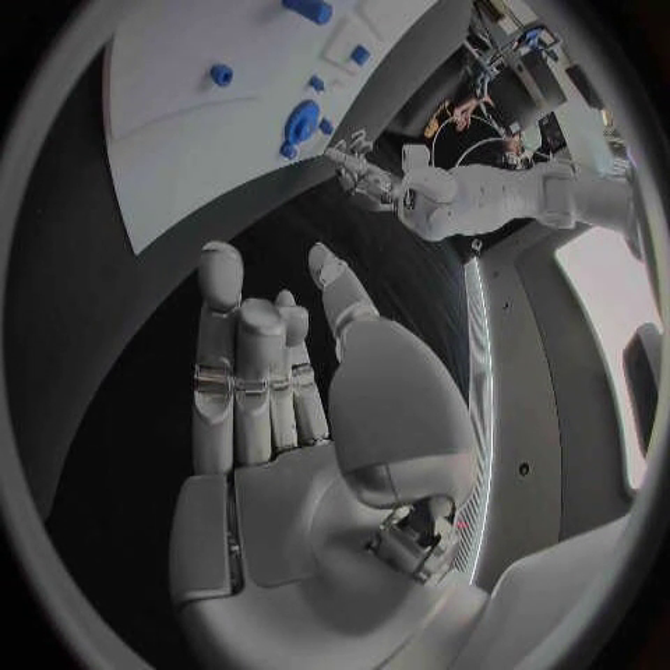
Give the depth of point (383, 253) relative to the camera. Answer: 113.9 cm
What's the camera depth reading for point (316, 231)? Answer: 87.9 cm
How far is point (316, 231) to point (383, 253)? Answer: 48.6 cm
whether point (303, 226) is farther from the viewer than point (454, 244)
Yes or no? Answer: no
